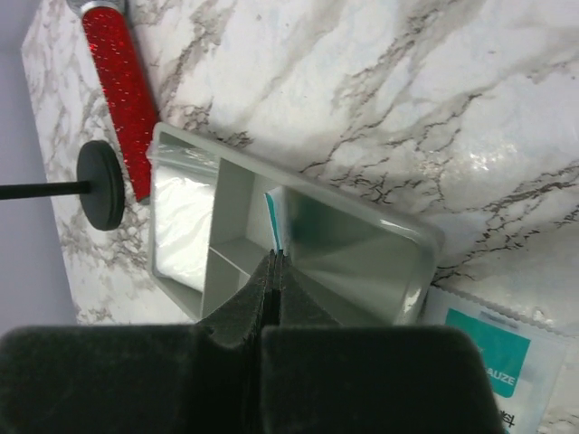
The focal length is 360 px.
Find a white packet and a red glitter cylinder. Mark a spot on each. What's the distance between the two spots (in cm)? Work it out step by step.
White packet: pixel (521, 353), depth ≈ 15.8 cm
Red glitter cylinder: pixel (129, 99), depth ≈ 31.7 cm
Offset across the image ≈ 30.0 cm
Depth offset = 31.7 - 15.8 = 15.9 cm
Distance = √(offset across the image² + depth offset²) = √(30.0² + 15.9²) = 34.0 cm
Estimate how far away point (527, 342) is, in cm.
15.7
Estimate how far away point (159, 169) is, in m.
0.278
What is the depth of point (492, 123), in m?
0.155
